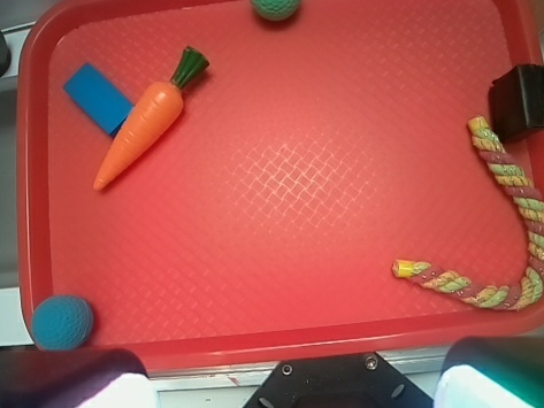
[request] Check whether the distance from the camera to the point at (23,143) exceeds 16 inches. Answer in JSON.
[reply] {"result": false}
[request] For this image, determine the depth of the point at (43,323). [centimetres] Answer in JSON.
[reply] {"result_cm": 26}
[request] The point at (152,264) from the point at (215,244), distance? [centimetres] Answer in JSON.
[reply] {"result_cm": 5}
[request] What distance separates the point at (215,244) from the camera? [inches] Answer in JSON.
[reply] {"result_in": 12}
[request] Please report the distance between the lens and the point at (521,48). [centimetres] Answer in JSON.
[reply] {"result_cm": 30}
